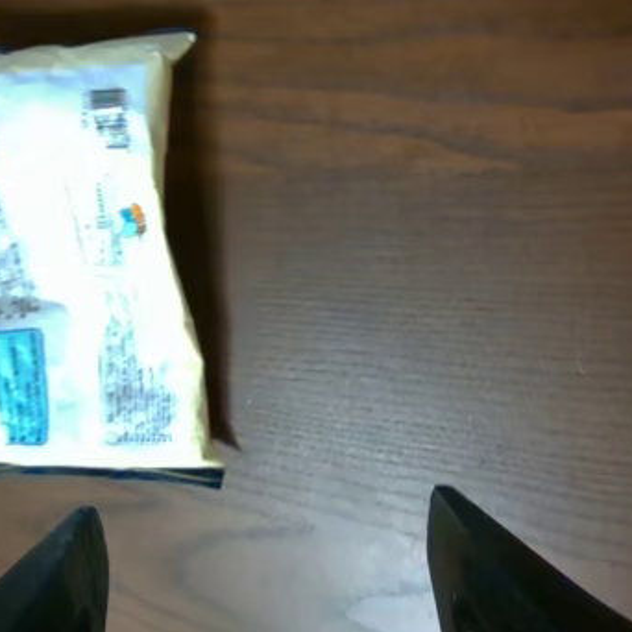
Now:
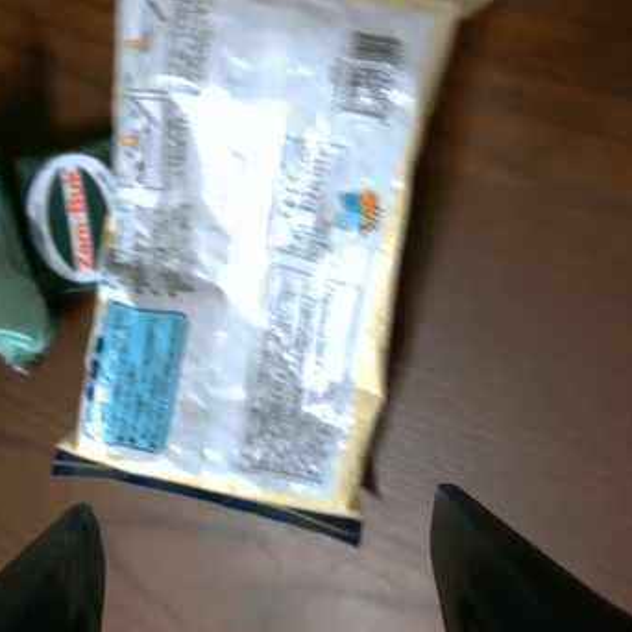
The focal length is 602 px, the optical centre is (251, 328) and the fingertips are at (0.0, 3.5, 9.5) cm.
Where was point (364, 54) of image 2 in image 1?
[101, 105]
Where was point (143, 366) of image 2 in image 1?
[14, 377]
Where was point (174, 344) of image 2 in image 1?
[35, 354]
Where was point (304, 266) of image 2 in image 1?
[112, 272]
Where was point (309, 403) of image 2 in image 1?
[150, 379]
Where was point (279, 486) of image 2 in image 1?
[144, 452]
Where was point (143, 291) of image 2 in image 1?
out of view
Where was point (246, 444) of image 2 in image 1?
[109, 423]
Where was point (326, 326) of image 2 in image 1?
[141, 315]
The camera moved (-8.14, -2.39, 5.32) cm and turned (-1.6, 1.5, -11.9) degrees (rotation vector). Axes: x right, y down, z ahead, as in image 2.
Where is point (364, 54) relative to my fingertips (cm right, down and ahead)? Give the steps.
Match in image 1: (101, 105)
Lens distortion: small
Without the rotation = (101, 105) rotated by (1.6, -1.5, 11.9) degrees = (134, 56)
Shift in x = 134 - 364 = -230 px
Pixels from centre = 134 - 251 = -117 px
Depth = (focal length × move right - pixels from centre × move ahead) / shift = (602 × (-8.14) - (-117) × 5.32) / (-230) = (-4900.28 - (-622.44)) / (-230) = -4277.84 / (-230) = 18.6 cm
Right of the camera = (x - centre x) × depth / focal length = (364 - 251) × 18.6 / 602 = 3.5 cm
Down from the camera = (y - centre y) × depth / focal length = (54 - 328) × 18.6 / 602 = -8.5 cm
Offset = (right, down, depth) - fingertips = (3.5, -8.5, 18.6) - (0.0, 3.5, 9.5) = (3.5, -12.0, 9.1) cm
If I closed now, would that point be between the fingertips? no
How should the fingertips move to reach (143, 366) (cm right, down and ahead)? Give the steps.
Match in image 1: (14, 377)
Lens distortion: small
Without the rotation = (14, 377) rotated by (1.6, -1.5, 11.9) degrees = (-7, 309)
Shift in x = -7 - 143 = -150 px
Pixels from centre = -7 - 251 = -258 px
Depth = (focal length × move right - pixels from centre × move ahead) / shift = (602 × (-8.14) - (-258) × 5.32) / (-150) = (-4900.28 - (-1372.56)) / (-150) = -3527.72 / (-150) = 23.5 cm
Right of the camera = (x - centre x) × depth / focal length = (143 - 251) × 23.5 / 602 = -4.2 cm
Down from the camera = (y - centre y) × depth / focal length = (366 - 328) × 23.5 / 602 = 1.5 cm
Offset = (right, down, depth) - fingertips = (-4.2, 1.5, 23.5) - (0.0, 3.5, 9.5) = (-4.2, -2.0, 14.0) cm
If I closed now, would that point be between the fingertips? no
